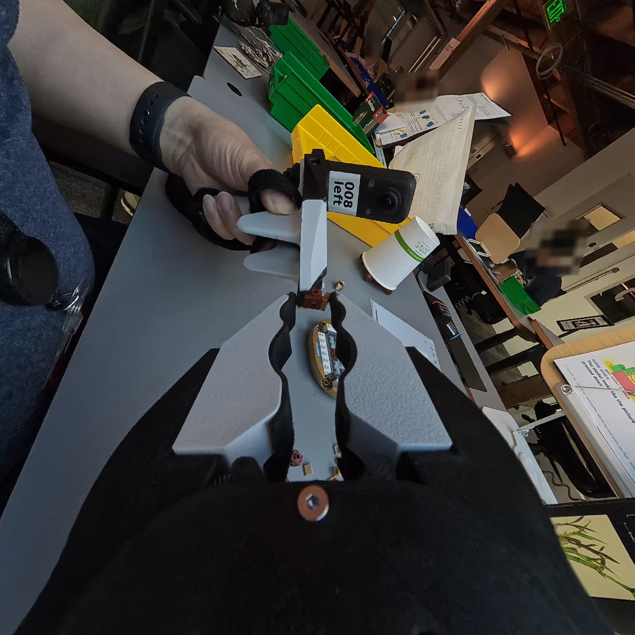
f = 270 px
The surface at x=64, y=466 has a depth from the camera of 141 mm.
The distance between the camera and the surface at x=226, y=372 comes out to 84 mm.
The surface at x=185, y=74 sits 815 mm from the camera.
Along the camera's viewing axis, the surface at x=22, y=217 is 127 mm out.
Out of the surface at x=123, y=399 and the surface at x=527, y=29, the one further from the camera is the surface at x=527, y=29.
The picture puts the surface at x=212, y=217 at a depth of 215 mm.
